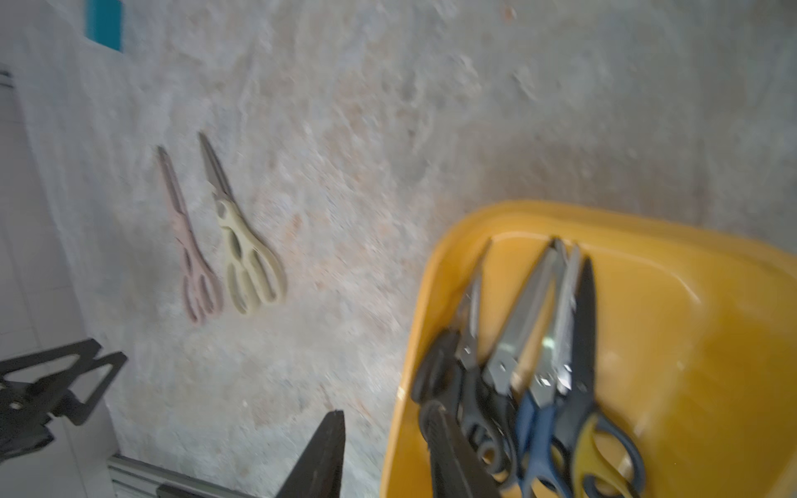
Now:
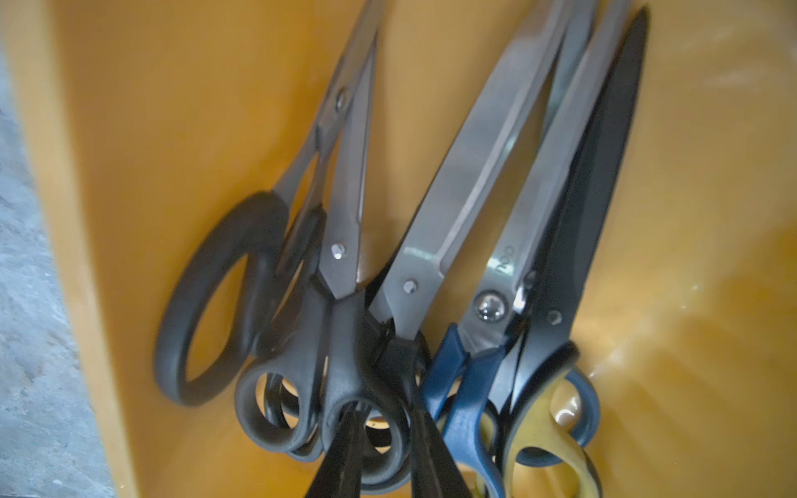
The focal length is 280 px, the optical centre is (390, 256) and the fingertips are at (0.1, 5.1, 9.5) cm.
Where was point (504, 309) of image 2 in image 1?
[551, 380]
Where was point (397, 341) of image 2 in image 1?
[496, 395]
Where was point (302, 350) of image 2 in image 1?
[455, 394]
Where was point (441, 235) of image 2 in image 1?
[514, 343]
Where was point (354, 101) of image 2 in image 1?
[472, 294]
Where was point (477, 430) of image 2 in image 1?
[549, 454]
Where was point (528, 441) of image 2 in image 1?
[584, 467]
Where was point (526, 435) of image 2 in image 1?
[581, 462]
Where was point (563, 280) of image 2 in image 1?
[583, 368]
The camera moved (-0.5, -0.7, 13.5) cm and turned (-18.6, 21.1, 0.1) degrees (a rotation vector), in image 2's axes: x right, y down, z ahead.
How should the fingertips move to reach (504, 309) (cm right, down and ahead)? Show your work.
In image 1: (551, 380)
Lens distortion: small
Without the rotation = (551, 380) rotated by (18.6, -21.1, -0.1) degrees = (426, 273)
Parallax in x = 426 - 504 = -78 px
Pixels from centre = 426 - 390 = 36 px
Depth = (focal length * move right - pixels from centre * move ahead) / parallax = (280 * (-0.5) - 36 * 13.5) / (-78) = (-140 - 486) / (-78) = -626 / (-78) = 8.0 cm
Right of the camera = (x - centre x) * depth / focal length = (504 - 390) * 8.0 / 280 = 3.3 cm
Down from the camera = (y - centre y) * depth / focal length = (309 - 256) * 8.0 / 280 = 1.5 cm
From the fingertips = (right, down, depth) - fingertips = (3.3, 1.5, 8.0) - (0.1, 5.1, 9.5) = (3.2, -3.6, -1.5) cm
Would the fingertips close on that exact spot? no
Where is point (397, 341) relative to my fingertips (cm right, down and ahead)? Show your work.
In image 1: (496, 395)
Lens distortion: small, but non-square pixels can throw off triangulation
Depth ≈ 9.5 cm
Right of the camera ≈ 0.2 cm
Down from the camera ≈ 2.7 cm
From the fingertips = (right, down, depth) - fingertips = (0.2, 2.7, 9.5) - (0.1, 5.1, 9.5) = (0.1, -2.4, 0.0) cm
Would the fingertips close on that exact spot? no
